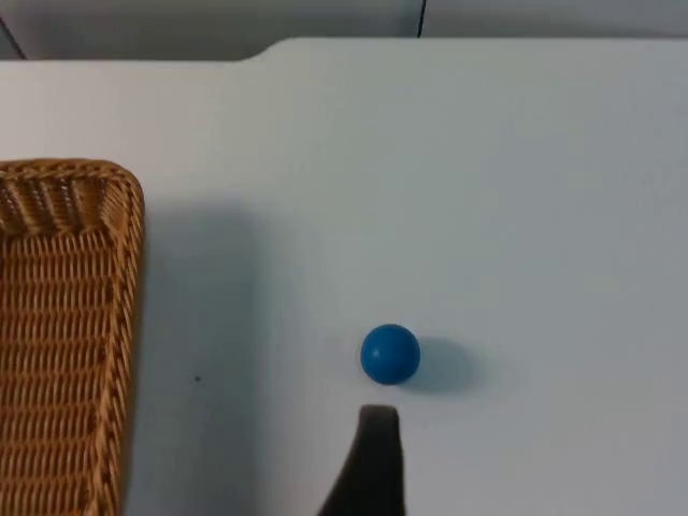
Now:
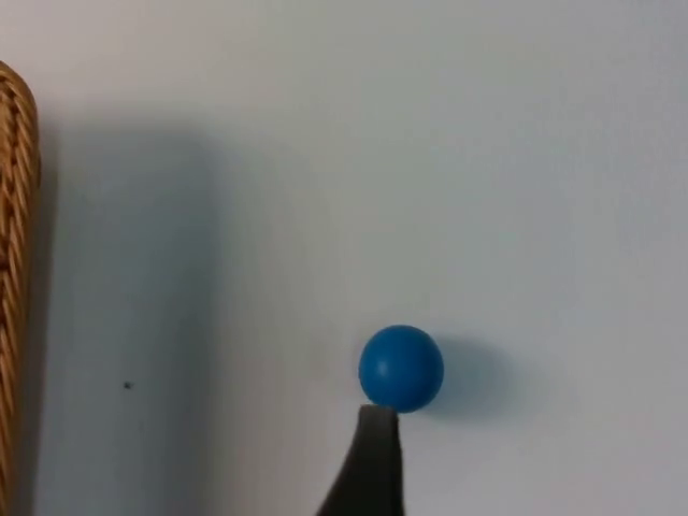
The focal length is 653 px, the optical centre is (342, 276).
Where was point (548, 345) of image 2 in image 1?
[499, 345]
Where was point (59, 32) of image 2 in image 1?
[150, 146]
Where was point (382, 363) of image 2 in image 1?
[375, 349]
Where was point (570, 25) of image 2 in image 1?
[503, 129]
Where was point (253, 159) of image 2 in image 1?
[283, 224]
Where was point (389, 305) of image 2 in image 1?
[382, 320]
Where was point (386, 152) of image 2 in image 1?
[377, 216]
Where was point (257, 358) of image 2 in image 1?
[289, 358]
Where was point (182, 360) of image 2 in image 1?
[235, 361]
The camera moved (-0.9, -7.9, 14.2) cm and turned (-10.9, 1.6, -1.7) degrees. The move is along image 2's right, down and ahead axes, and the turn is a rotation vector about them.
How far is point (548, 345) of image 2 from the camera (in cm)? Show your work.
Match in image 1: (499, 345)
Lens distortion: small
With the camera's turn undone = (499, 345) rotated by (10.9, -1.6, 1.7) degrees = (479, 225)
Parallax in y = 225 - 345 = -120 px
Pixels from centre = 225 - 276 = -51 px
Depth = (focal length · move down - pixels from centre · move ahead) / parallax = (653 · (-7.9) - (-51) · 14.2) / (-120) = (-5158.7 - (-724.2)) / (-120) = -4434.5 / (-120) = 37.0 cm
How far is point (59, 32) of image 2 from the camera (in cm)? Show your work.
Match in image 1: (150, 146)
Lens distortion: small
With the camera's turn undone = (150, 146) rotated by (10.9, -1.6, 1.7) degrees = (124, 2)
Parallax in x = 124 - 59 = 65 px
Pixels from centre = 124 - 342 = -218 px
Depth = (focal length · move right - pixels from centre · move ahead) / parallax = (653 · (-0.9) - (-218) · 14.2) / 65 = (-587.7 - (-3095.6)) / 65 = 2507.9 / 65 = 38.6 cm
